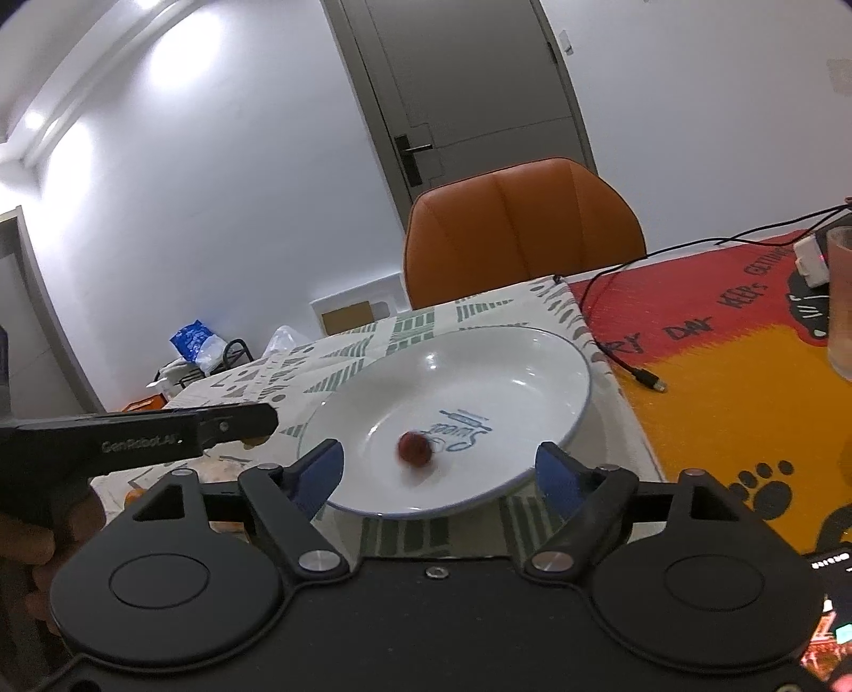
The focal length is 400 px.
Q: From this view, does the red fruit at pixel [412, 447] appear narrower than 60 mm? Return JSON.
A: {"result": true}
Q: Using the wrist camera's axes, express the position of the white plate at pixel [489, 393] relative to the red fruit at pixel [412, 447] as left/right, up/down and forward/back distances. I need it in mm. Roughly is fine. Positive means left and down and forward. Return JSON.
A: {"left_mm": -57, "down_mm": -31, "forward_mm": 51}
